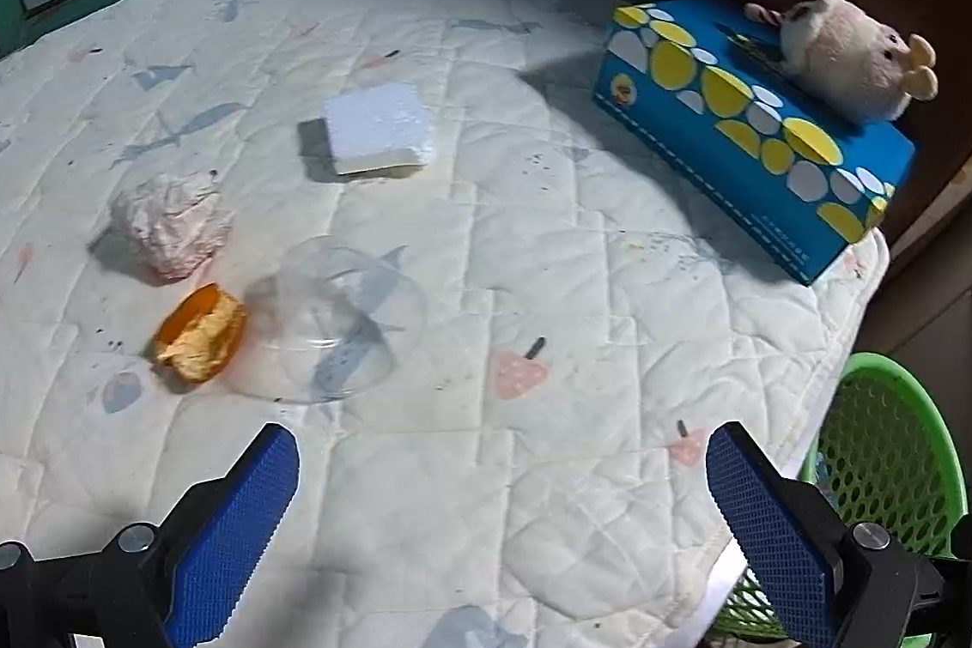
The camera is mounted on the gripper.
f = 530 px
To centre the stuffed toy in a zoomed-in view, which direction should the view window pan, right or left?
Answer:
Right.
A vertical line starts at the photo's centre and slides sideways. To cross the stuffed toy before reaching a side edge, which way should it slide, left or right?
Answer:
Right.
